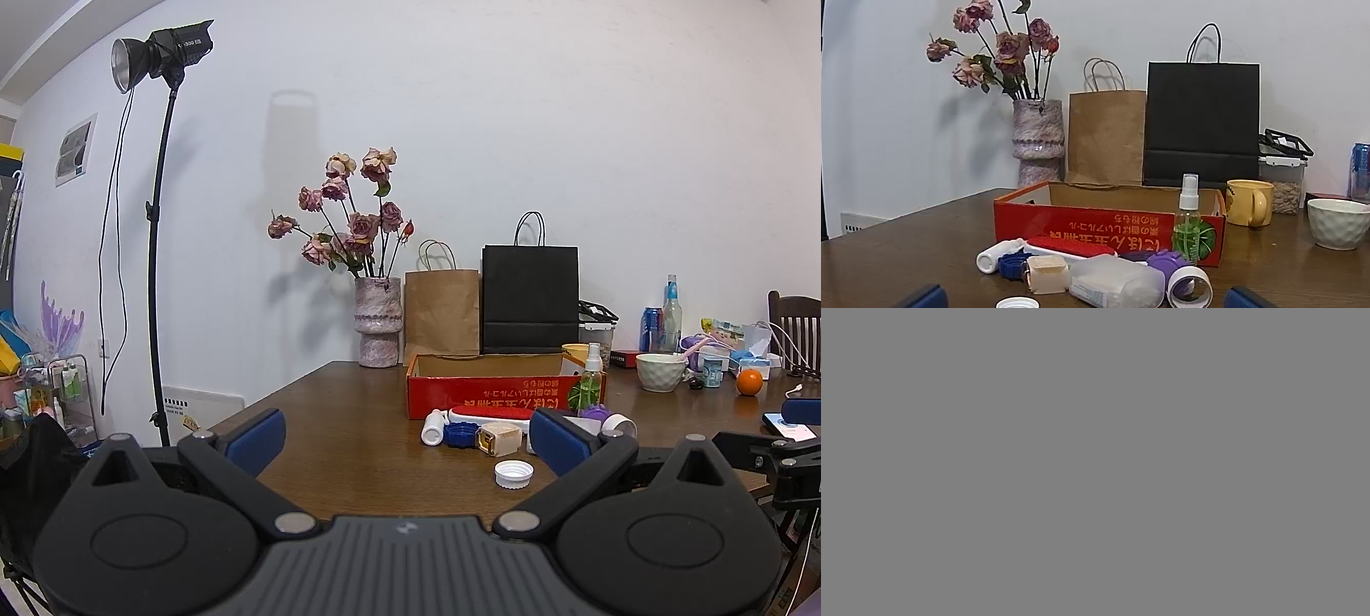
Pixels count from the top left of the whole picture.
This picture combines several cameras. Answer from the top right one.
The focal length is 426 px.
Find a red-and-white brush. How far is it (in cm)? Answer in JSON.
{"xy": [1069, 249], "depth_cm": 52.9}
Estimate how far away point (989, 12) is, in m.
0.89
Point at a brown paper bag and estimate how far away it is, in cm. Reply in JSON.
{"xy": [1106, 137], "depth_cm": 101.9}
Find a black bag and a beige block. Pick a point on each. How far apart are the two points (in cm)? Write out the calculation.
Black bag: pixel (1201, 126), depth: about 89.8 cm
Beige block: pixel (1047, 274), depth: about 45.9 cm
Offset across the image: about 37.2 cm
Depth offset = 89.8 - 45.9 = 43.9 cm
Distance = sqrt(offset across the image^2 + depth offset^2) = sqrt(37.2^2 + 43.9^2) = 57.5 cm
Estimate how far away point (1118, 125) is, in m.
1.01
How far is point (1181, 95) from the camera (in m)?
0.91
